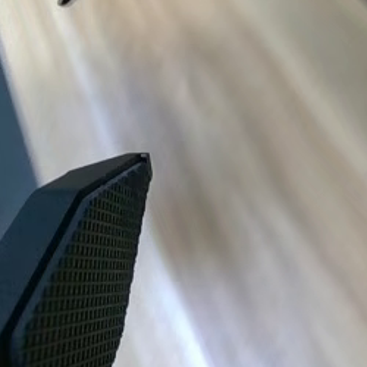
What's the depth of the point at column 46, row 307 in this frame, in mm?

About 69 millimeters

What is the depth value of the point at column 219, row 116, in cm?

About 41.3 centimeters

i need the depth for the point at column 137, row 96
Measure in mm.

About 432 millimeters

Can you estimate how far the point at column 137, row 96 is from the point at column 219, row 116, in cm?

About 6.4 centimeters

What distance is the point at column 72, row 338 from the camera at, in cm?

About 7.5 centimeters

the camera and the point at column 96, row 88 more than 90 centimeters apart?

No

